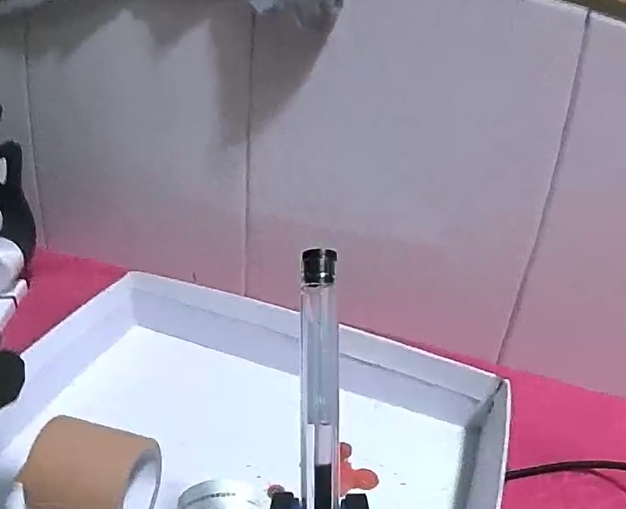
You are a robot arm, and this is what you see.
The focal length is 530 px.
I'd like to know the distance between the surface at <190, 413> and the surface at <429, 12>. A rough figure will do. 27 cm
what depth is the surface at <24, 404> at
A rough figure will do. 26 cm
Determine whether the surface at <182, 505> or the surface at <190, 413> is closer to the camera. the surface at <182, 505>
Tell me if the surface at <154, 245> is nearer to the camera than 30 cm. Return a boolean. false
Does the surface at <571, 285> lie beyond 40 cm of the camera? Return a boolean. false
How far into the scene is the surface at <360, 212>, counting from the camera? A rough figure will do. 35 cm
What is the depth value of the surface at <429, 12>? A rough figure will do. 28 cm
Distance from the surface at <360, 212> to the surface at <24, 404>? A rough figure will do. 24 cm
